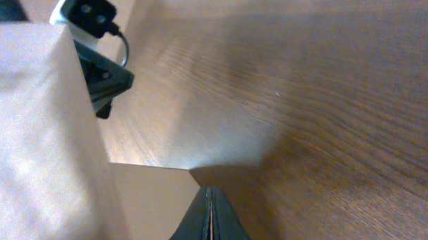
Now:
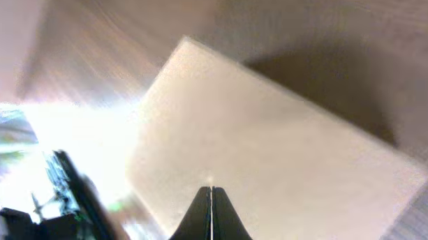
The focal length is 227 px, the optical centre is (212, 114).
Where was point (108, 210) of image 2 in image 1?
out of view
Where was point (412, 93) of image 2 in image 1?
[307, 221]
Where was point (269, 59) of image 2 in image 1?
[202, 166]
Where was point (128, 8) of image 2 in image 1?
[133, 113]
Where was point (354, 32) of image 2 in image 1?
[258, 143]
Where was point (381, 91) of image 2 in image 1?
[282, 214]
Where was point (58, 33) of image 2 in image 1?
[101, 132]
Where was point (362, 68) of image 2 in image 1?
[265, 183]
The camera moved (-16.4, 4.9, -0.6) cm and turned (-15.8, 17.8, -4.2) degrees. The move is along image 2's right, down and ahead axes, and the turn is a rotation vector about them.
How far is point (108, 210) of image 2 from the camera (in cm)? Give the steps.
Match in image 1: out of view, so can't triangulate
Estimated depth ≈ 41.8 cm
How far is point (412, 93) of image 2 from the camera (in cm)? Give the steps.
Match in image 1: (307, 221)
Lens distortion: small
Without the rotation = (307, 221) rotated by (15.8, -17.8, 4.2) degrees = (222, 150)
Disparity in x = 222 - 412 = -190 px
Pixels from centre = 222 - 212 = 10 px
Depth = (focal length × move right - pixels from centre × move ahead) / disparity = (227 × (-16.4) - 10 × (-0.6)) / (-190) = (-3722.8 - (-6)) / (-190) = -3716.8 / (-190) = 19.6 cm
